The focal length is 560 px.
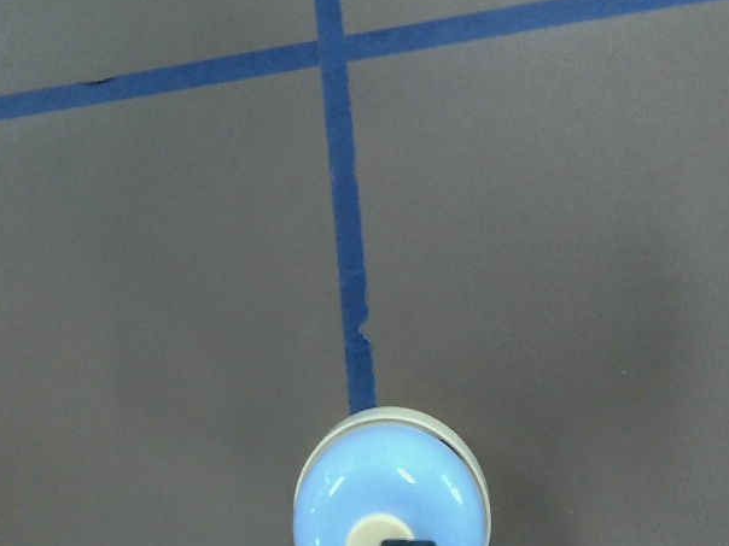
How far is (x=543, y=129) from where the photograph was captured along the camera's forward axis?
7.71 inches

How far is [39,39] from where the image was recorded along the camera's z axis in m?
0.23

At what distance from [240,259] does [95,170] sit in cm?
7.2

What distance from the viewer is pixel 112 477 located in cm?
21.4

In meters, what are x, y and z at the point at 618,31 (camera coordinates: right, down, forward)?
(0.088, -0.084, 0.193)

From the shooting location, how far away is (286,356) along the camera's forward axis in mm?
206

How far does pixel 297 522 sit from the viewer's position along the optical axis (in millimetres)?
171

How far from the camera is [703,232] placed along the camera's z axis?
18.6 cm

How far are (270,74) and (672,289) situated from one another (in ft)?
0.54

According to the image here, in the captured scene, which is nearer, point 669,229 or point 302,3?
point 669,229

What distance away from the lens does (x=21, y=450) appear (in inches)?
8.72

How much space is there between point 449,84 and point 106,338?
0.16 metres

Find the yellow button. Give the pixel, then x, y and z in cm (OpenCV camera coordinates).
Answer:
(371, 535), at (0.2, 7.3, 15.5)

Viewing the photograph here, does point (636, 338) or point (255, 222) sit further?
point (255, 222)

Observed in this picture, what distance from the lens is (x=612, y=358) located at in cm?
18.8

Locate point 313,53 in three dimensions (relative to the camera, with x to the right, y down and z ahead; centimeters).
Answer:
(-1.9, -8.3, 21.1)

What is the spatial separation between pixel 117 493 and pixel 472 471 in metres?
0.14
